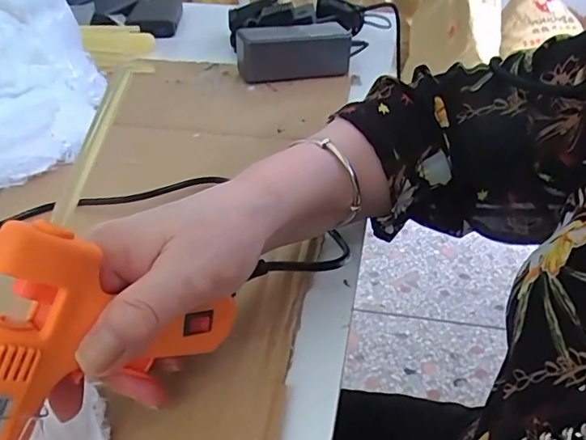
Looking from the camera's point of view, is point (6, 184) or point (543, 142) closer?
point (543, 142)

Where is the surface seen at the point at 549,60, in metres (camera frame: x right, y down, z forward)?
(0.147, -0.091, 0.289)

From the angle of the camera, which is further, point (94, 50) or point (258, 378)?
point (94, 50)

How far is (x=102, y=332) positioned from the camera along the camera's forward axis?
0.191 metres

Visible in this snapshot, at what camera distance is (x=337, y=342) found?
286mm

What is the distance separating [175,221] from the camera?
22.2 cm

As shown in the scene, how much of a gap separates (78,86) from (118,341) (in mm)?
409

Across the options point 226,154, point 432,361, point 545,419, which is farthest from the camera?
point 432,361

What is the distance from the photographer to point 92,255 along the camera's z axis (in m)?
0.194

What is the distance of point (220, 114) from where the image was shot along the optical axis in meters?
0.525

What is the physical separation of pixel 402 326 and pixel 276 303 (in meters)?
1.113

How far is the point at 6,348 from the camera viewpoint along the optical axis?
0.582 ft

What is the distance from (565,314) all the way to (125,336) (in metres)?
0.194

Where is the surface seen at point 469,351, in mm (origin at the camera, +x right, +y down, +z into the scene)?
(446, 332, 1276)

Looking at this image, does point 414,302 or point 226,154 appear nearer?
point 226,154

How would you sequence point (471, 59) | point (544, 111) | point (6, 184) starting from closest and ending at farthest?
1. point (544, 111)
2. point (6, 184)
3. point (471, 59)

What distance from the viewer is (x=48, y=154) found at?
0.423 meters

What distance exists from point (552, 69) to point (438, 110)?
0.071 metres

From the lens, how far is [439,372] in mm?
1228

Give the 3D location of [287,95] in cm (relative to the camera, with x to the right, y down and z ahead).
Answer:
(-0.6, -14.1, 57.5)

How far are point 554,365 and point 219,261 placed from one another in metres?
0.162

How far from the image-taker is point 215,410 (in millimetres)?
242

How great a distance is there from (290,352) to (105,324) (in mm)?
114
